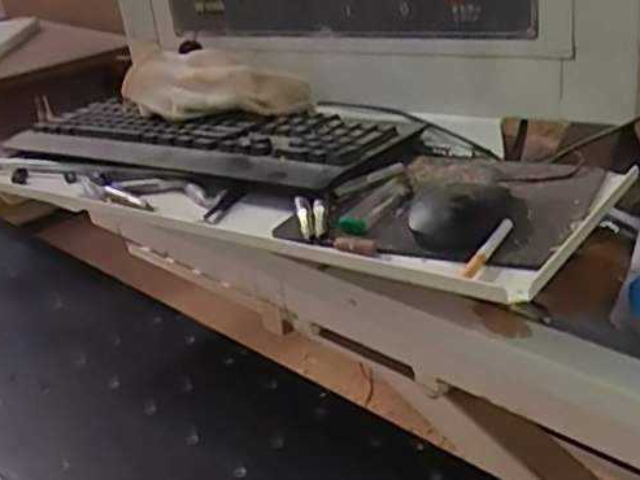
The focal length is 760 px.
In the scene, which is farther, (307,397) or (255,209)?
(307,397)

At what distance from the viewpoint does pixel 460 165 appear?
2.141 ft

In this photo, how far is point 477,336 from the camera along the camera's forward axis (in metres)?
0.602

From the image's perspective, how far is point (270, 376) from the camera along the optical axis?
0.810 meters

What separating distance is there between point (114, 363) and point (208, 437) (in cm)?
18.1

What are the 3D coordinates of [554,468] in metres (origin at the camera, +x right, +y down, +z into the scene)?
(0.326, 0.318, 1.038)

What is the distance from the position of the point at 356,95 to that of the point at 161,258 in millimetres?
1511

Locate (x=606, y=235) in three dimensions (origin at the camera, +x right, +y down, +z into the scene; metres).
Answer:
(0.258, -0.004, 0.672)

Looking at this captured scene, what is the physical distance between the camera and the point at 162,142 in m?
0.755

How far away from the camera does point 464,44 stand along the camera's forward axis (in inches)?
25.46

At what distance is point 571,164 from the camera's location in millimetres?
606

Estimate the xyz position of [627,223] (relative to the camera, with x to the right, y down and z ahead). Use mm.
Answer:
(285, -15, 690)

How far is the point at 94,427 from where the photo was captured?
2.512 ft

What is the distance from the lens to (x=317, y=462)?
676 mm

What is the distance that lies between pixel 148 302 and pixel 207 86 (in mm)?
340

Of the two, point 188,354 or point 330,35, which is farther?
point 188,354

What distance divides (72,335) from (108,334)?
2.43 inches

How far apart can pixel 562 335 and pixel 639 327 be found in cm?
5.5

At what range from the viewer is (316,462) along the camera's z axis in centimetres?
67.6

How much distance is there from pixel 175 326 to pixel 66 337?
139mm

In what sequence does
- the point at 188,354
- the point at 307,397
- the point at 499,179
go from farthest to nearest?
1. the point at 188,354
2. the point at 307,397
3. the point at 499,179

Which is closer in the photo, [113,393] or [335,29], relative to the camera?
[335,29]

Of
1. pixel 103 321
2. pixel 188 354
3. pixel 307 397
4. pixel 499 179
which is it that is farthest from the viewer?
pixel 103 321
